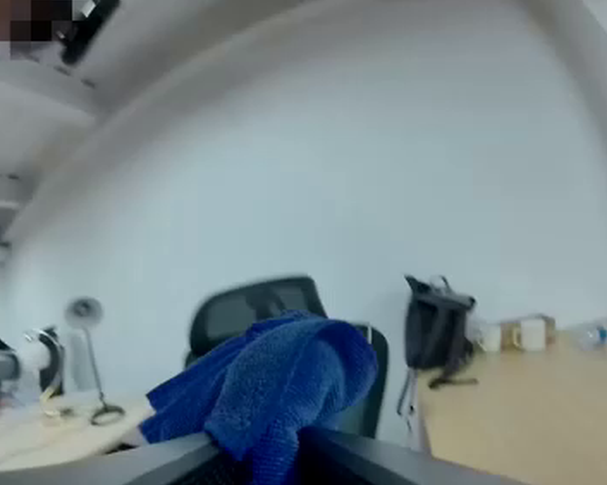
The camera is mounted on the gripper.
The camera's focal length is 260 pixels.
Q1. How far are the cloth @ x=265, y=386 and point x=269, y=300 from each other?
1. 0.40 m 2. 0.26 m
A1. 1. 0.40 m

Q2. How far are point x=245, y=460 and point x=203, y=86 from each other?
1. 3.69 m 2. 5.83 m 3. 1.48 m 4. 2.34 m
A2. 3. 1.48 m

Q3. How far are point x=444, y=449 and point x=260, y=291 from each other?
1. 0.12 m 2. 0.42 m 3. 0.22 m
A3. 2. 0.42 m

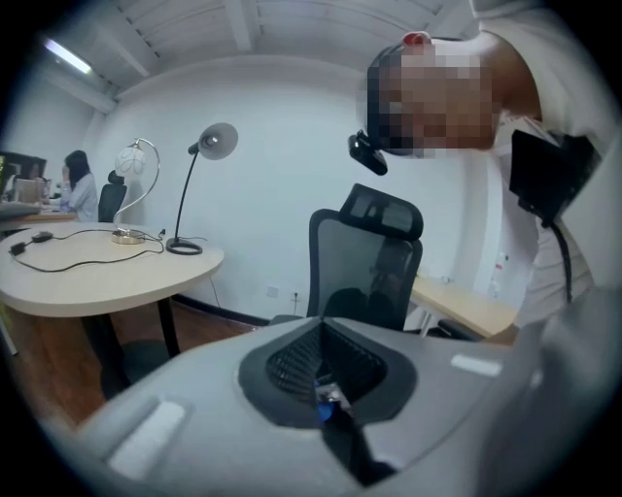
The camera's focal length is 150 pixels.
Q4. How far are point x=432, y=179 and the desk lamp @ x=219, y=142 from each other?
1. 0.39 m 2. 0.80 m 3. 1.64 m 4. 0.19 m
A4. 3. 1.64 m

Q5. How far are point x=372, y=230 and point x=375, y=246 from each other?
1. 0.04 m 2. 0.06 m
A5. 2. 0.06 m

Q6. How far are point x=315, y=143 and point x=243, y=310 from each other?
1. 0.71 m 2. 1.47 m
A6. 2. 1.47 m

